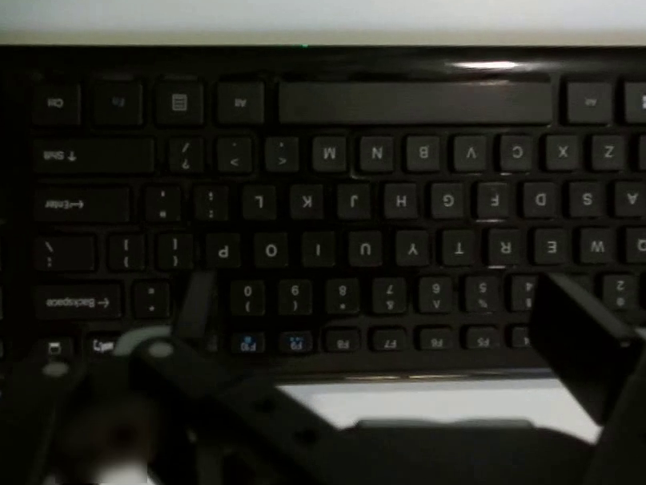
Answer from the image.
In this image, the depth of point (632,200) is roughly 10.0 in.
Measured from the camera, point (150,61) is 8.8 in away.
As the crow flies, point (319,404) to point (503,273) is 3.7 in.
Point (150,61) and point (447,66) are 4.7 in apart.
